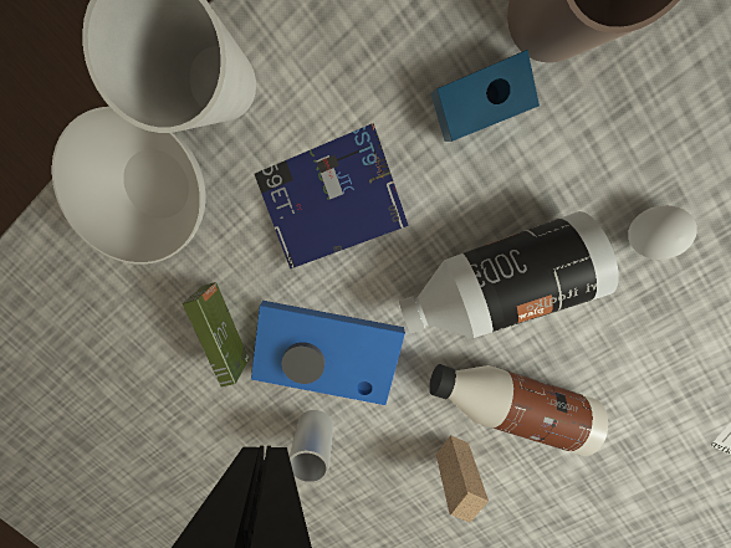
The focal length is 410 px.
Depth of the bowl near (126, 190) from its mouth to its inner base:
0.047 meters
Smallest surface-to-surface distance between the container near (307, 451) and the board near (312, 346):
0.031 meters
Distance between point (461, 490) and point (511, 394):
0.100 meters
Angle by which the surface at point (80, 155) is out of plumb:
26°
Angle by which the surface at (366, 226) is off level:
11°
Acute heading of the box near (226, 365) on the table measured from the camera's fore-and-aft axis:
15°
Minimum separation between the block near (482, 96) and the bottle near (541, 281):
0.085 meters
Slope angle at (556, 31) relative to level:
90°
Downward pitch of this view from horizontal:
73°
